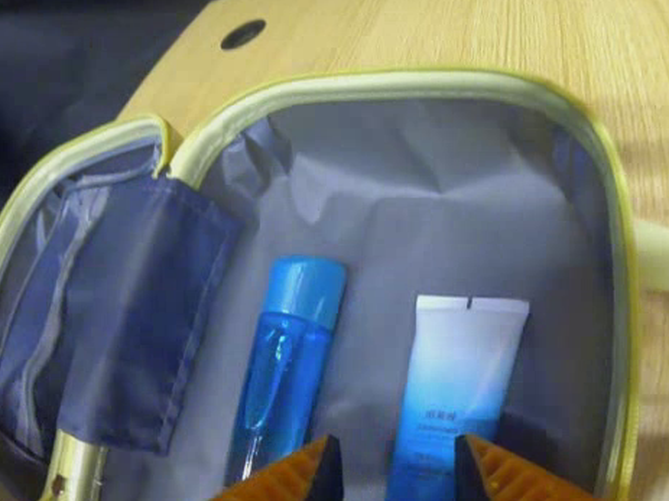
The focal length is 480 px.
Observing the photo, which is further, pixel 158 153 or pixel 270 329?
pixel 158 153

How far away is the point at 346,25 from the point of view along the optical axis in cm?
35.1

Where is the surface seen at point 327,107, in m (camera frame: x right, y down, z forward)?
(-0.005, -0.082, 0.225)

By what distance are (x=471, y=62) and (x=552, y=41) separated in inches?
2.34

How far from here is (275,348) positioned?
0.198 metres

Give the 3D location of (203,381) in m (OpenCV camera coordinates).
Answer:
(-0.069, 0.076, 0.225)

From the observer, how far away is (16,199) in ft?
1.058

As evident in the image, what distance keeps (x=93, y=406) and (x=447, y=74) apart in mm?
224

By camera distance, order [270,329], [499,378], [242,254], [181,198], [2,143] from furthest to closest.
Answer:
[2,143] → [242,254] → [181,198] → [270,329] → [499,378]

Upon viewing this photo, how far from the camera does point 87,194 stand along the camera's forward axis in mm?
323

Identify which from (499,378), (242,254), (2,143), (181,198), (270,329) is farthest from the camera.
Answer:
(2,143)

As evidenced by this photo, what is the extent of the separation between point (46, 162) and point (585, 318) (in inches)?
15.55

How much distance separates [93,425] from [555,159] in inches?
9.47

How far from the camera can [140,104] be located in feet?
1.464

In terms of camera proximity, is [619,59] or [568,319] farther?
[619,59]

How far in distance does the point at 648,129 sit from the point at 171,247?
0.855 feet

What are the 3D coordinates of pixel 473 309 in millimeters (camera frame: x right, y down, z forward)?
(56, 27, 180)

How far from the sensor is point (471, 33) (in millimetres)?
287

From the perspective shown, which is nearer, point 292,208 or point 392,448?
point 392,448

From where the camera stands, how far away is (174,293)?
221mm

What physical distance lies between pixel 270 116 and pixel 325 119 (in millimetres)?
32

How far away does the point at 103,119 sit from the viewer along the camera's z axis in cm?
69.4

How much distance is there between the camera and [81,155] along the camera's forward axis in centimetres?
31.2
